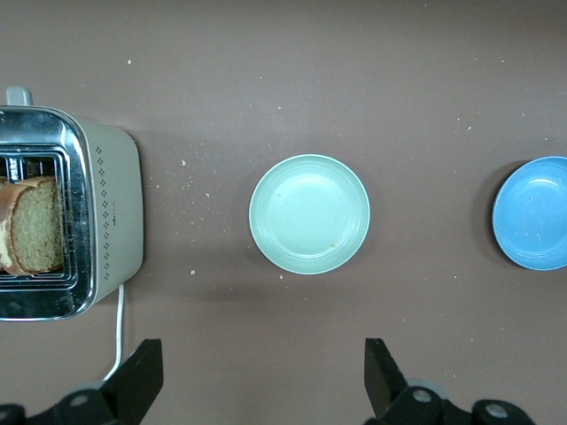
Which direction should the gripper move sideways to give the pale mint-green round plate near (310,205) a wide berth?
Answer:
left
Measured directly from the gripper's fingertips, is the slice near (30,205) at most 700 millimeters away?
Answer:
yep
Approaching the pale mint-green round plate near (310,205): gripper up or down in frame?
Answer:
up
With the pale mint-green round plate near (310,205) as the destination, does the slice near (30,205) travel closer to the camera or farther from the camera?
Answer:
farther
